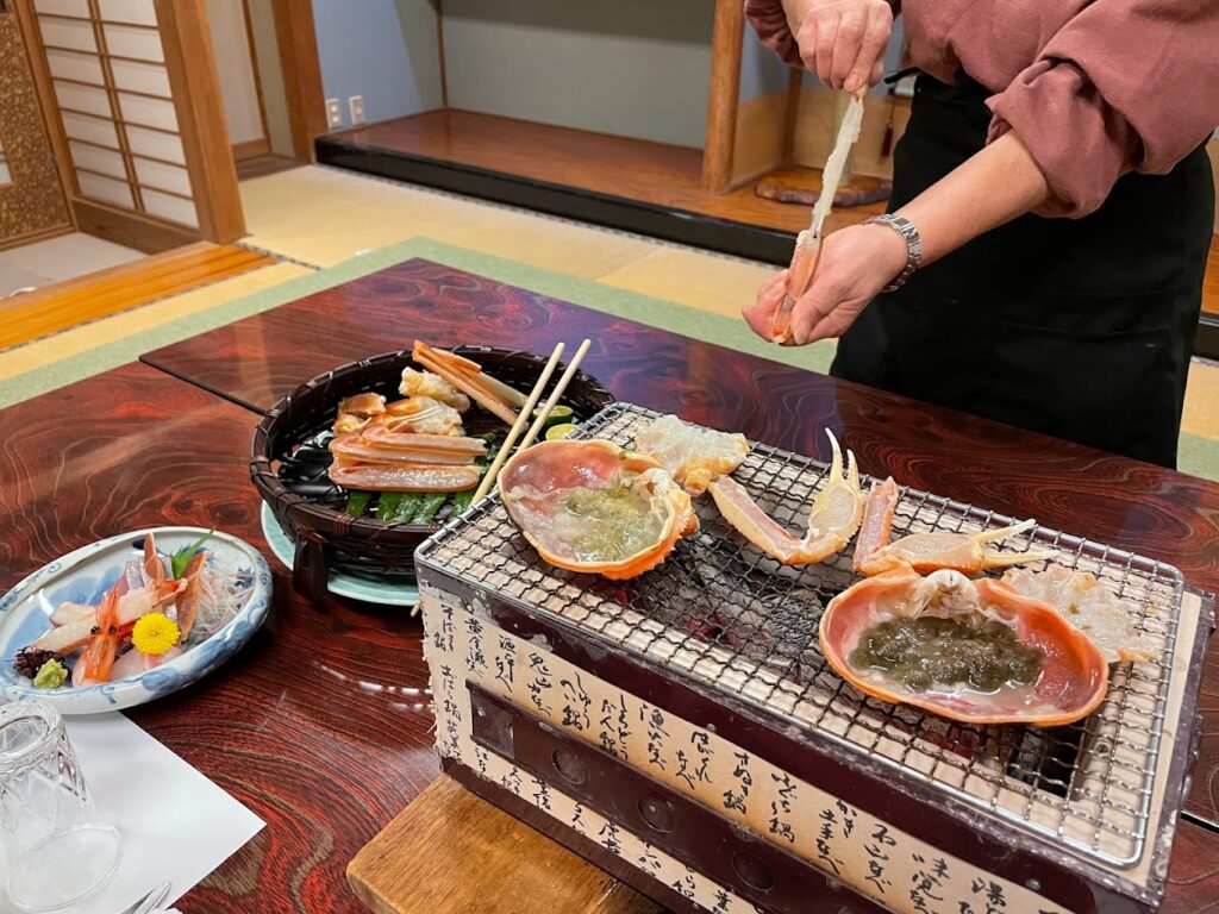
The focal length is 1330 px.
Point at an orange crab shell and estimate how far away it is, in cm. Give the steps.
Position in the image: (1031, 626)
Edges: (821, 619), (1107, 677)
Apparent span = sqrt((1107 - 821)**2 + (677 - 619)**2) = 292 px
Real span ~ 15.0 cm
Depth = focal length * real span / apparent span = 1330 * 15.0 / 292 = 68.3 cm
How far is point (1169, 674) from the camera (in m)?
0.68
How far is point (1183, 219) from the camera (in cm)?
117.9
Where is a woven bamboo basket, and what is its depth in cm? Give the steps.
Position in the image: (327, 500)
Edges: (276, 519), (545, 358)
Apparent span = sqrt((545 - 276)**2 + (519 - 358)**2) = 313 px
Real span ~ 24.5 cm
Depth = focal length * real span / apparent span = 1330 * 24.5 / 313 = 104.1 cm
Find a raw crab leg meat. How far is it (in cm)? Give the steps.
Position in the image: (817, 224)
Edges: (775, 342), (861, 93)
Apparent span = sqrt((861 - 775)**2 + (342 - 93)**2) = 263 px
Real span ~ 19.6 cm
Depth = focal length * real span / apparent span = 1330 * 19.6 / 263 = 99.1 cm
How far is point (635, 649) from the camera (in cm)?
69.4
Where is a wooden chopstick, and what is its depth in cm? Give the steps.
Position in the image: (518, 425)
Edges: (472, 505), (562, 344)
Apparent span = sqrt((562 - 472)**2 + (505 - 344)**2) = 184 px
Real span ~ 14.5 cm
Depth = focal length * real span / apparent span = 1330 * 14.5 / 184 = 104.8 cm
